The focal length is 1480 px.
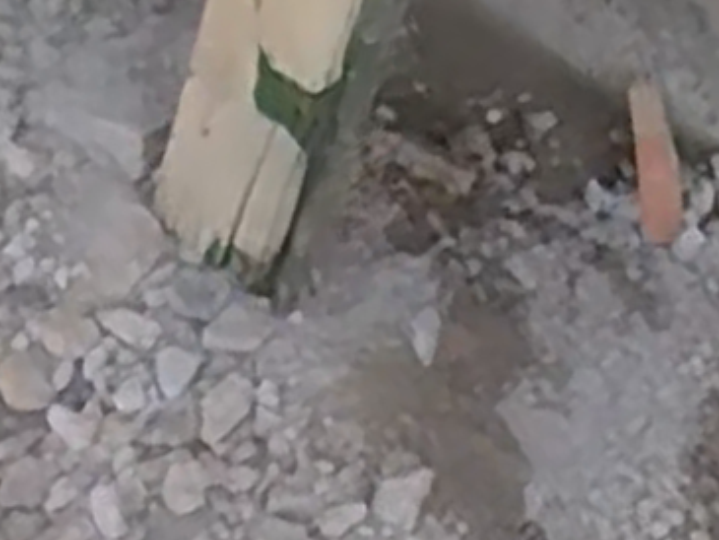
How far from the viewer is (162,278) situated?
4.236 ft

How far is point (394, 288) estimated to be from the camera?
1.356 meters

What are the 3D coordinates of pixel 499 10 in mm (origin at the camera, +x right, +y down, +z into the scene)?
(162, -302, 1725)

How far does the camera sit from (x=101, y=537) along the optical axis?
3.881ft

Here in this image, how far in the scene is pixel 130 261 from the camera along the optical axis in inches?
50.75

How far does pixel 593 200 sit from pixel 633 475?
376 mm

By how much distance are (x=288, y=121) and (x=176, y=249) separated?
185 mm

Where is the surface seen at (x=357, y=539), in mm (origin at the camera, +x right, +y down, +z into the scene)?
(-2, 211, 1166)

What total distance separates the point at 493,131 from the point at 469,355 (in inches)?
16.76

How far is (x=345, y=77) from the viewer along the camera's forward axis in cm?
115.4

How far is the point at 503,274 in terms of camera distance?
1.428 m

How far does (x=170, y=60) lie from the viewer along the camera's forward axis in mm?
1442

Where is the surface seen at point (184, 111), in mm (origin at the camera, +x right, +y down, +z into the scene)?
(-153, -138, 1274)

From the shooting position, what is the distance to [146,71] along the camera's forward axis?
1.429 meters

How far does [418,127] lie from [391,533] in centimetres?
63.9

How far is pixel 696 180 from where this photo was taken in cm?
161.7
